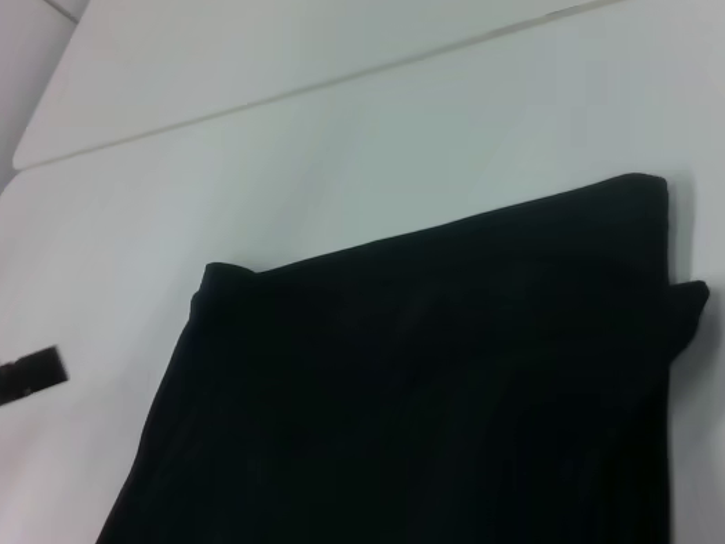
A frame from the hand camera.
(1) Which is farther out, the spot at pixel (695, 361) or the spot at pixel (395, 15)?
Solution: the spot at pixel (395, 15)
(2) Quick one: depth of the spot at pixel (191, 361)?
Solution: 43.6 cm
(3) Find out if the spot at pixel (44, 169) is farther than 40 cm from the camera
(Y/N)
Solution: Y
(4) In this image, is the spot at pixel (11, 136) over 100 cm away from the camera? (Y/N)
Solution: N
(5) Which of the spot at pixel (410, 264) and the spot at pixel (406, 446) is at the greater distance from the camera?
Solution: the spot at pixel (410, 264)
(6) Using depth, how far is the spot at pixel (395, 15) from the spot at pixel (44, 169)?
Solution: 40.6 cm
